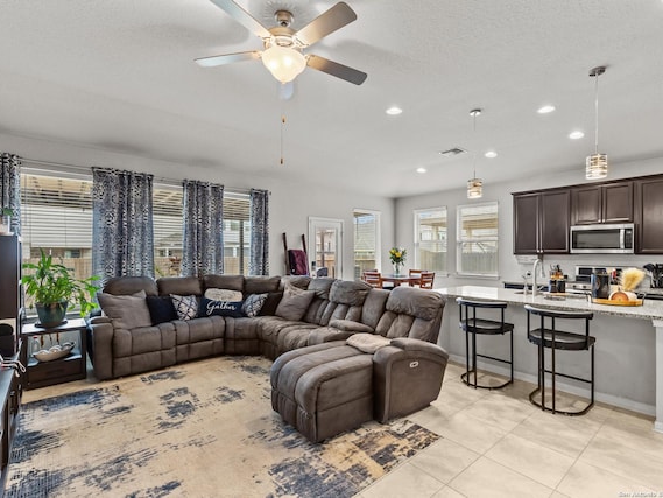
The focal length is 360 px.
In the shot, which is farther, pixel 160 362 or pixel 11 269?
pixel 160 362

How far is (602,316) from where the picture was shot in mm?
3085

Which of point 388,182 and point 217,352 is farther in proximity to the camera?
point 388,182

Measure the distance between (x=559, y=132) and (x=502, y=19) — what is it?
259 centimetres

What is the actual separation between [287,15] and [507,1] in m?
1.27

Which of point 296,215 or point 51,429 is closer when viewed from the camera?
point 51,429

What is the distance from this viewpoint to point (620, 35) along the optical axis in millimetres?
2232

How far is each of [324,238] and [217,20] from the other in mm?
5046

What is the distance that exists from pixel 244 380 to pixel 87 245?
279 centimetres

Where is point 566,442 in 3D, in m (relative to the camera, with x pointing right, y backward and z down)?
(1.66, -2.47, 1.36)

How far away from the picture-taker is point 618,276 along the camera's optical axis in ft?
11.4

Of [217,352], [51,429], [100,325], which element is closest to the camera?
[51,429]

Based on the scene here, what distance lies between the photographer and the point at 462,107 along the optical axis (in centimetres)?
354

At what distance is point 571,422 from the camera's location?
9.00ft

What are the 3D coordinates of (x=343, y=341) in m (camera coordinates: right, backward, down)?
(0.12, -3.42, 0.88)

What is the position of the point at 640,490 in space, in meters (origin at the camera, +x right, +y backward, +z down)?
(1.75, -1.96, 1.36)

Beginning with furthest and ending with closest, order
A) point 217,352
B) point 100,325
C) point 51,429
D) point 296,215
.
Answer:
1. point 296,215
2. point 217,352
3. point 100,325
4. point 51,429

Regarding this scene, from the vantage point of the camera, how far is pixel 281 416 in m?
2.91

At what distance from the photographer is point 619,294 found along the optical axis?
3040mm

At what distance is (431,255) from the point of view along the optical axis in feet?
25.5

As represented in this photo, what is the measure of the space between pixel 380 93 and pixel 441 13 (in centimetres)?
120

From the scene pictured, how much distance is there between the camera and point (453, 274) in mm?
7287

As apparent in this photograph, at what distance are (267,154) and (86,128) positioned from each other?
7.10 ft
